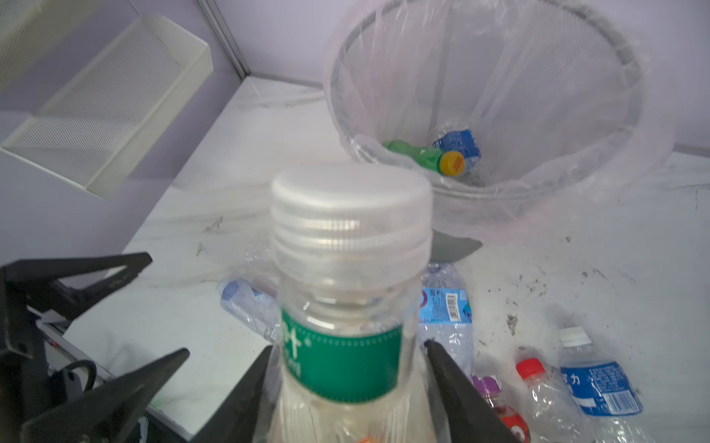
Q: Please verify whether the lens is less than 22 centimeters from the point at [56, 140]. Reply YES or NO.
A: NO.
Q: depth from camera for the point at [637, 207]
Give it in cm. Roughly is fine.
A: ~43 centimeters.
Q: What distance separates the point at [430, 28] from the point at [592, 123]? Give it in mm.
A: ~204 millimeters.
